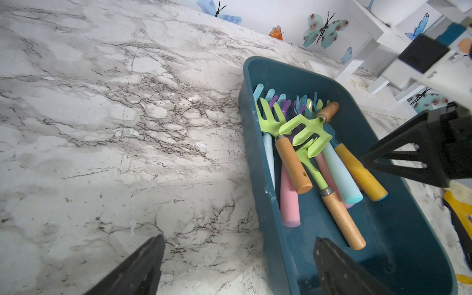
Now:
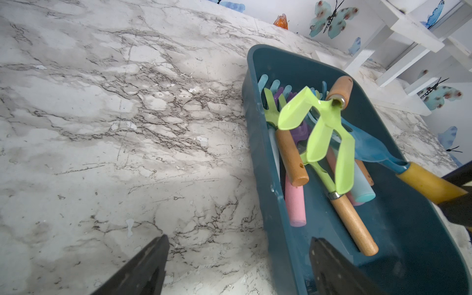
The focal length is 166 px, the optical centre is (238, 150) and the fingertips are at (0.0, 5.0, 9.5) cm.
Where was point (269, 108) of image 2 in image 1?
[265, 115]
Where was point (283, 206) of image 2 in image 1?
[276, 207]
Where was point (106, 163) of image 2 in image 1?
[110, 168]
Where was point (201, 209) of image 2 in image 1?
[200, 211]
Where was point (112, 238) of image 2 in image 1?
[116, 238]
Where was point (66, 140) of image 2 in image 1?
[73, 147]
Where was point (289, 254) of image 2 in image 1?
[282, 253]
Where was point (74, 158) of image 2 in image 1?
[80, 163]
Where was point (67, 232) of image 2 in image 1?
[74, 233]
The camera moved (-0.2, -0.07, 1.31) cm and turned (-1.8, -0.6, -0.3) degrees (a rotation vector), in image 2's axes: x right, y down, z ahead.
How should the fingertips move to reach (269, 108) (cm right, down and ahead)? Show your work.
Match in image 1: (265, 115)
Lens distortion: small
Without the rotation = (265, 115) rotated by (1.8, 0.6, 0.3) degrees = (267, 110)
Disparity in x = 267 - 269 = -2 px, too small to triangulate
Estimated depth ≈ 27.4 cm
Right of the camera ≈ 5.2 cm
Down from the camera ≈ -6.5 cm
Offset = (right, down, depth) - fingertips = (5.2, -6.5, 27.4) - (0.0, 5.0, 9.5) = (5.2, -11.5, 17.9) cm
If I closed now, would that point be between the fingertips? no
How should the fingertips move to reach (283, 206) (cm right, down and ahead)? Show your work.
Match in image 1: (276, 207)
Lens distortion: small
Without the rotation = (276, 207) rotated by (1.8, 0.6, 0.3) degrees = (277, 202)
Disparity in x = 277 - 283 = -6 px, too small to triangulate
Estimated depth ≈ 14.4 cm
Right of the camera ≈ 3.9 cm
Down from the camera ≈ 4.6 cm
Offset = (right, down, depth) - fingertips = (3.9, 4.6, 14.4) - (0.0, 5.0, 9.5) = (3.9, -0.4, 4.9) cm
If I closed now, would that point be between the fingertips? no
